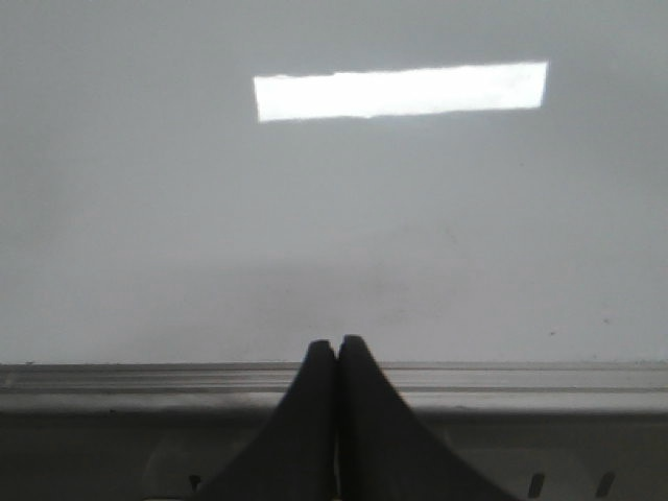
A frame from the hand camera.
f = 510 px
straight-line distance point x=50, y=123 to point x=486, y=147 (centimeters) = 19.4
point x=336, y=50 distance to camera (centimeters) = 22.5
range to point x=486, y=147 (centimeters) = 22.0
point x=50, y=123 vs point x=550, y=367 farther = point x=50, y=123
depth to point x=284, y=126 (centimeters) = 22.6
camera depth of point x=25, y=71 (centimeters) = 23.8
